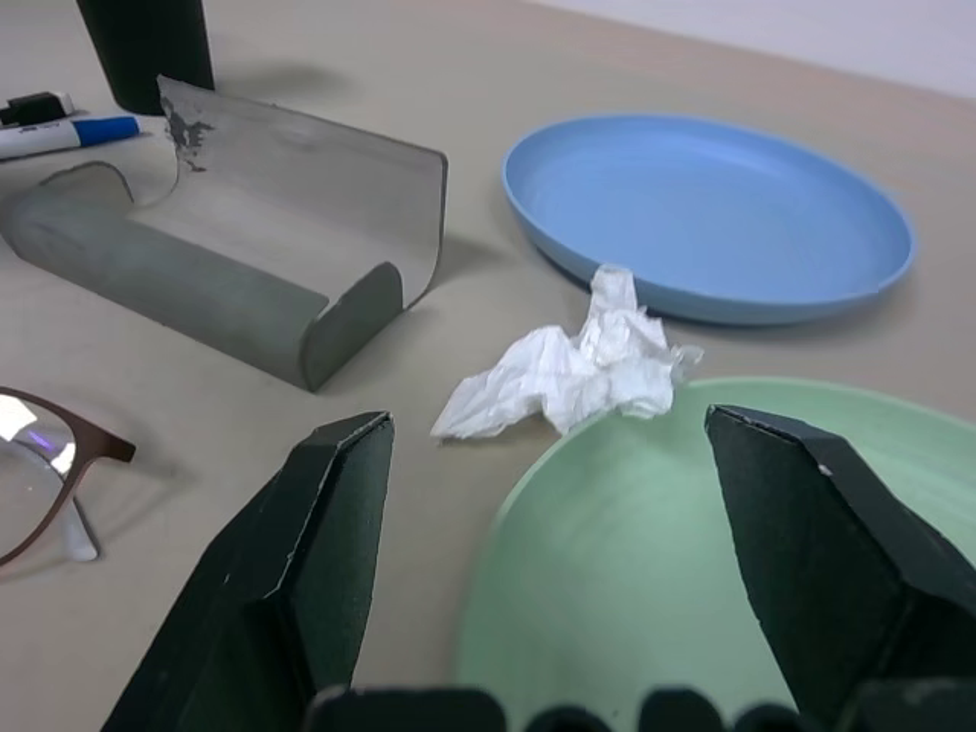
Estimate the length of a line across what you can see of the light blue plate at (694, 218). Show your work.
True size ≈ 17.1 cm
Edge pixels: (503, 182), (910, 260)
Size in the image = √((910 − 503)² + (260 − 182)²) = 414 px
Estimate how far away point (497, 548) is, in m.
0.139
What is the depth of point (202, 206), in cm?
28.3
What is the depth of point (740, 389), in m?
0.174
